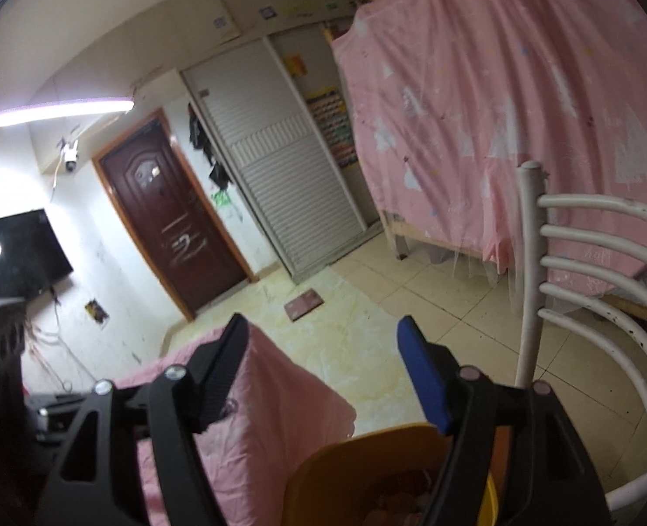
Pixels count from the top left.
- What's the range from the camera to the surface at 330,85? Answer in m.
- about 1.94 m
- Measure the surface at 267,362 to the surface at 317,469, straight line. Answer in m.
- about 0.16 m
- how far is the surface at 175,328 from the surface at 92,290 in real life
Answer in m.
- about 1.13 m
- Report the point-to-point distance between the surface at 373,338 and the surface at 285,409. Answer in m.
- about 1.06 m
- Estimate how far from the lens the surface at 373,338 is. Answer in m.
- about 1.32 m
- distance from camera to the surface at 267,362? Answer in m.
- about 0.35 m
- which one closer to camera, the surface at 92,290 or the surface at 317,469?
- the surface at 317,469
